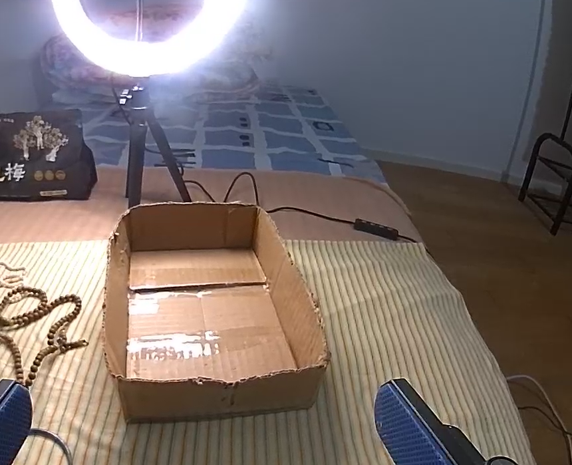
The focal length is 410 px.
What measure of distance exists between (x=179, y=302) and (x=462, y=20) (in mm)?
1878

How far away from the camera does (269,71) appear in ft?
4.117

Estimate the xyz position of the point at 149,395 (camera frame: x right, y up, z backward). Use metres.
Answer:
(-0.093, -0.115, -0.260)

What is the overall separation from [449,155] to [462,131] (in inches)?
5.64

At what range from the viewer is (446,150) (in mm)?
1951

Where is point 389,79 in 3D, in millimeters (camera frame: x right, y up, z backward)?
(497, 697, -1758)

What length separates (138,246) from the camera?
473 mm

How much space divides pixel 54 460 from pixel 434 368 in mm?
362

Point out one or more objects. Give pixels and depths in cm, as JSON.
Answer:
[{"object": "cardboard box", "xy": [212, 400], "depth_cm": 27.7}]

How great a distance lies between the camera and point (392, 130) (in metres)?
1.888

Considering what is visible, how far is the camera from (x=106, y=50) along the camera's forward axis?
0.452 m

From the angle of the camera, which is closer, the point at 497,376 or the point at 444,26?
the point at 497,376

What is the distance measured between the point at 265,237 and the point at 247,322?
0.113 metres

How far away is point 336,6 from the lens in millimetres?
1565

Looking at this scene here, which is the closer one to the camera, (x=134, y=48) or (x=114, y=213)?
(x=134, y=48)

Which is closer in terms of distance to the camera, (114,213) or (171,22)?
(171,22)

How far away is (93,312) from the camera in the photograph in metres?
0.382

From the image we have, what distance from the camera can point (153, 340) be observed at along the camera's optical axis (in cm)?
35.9
